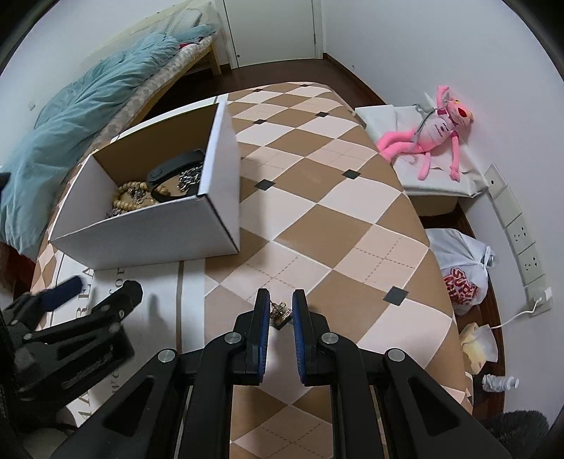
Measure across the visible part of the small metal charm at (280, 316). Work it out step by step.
Actual size ≈ 1.9 cm
Opposite edges: (280, 329), (281, 301)
Size in pixels = sqrt((281 - 280)^2 + (329 - 301)^2) = 28 px
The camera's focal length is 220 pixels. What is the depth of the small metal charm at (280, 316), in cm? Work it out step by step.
Distance = focal length * actual size / size in pixels = 220 * 1.9 / 28 = 14.9 cm
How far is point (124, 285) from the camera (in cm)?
12.9
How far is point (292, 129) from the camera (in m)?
0.240
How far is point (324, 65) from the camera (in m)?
1.498
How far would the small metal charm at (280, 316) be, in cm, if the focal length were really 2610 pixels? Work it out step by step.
Distance = focal length * actual size / size in pixels = 2610 * 1.9 / 28 = 177.1 cm
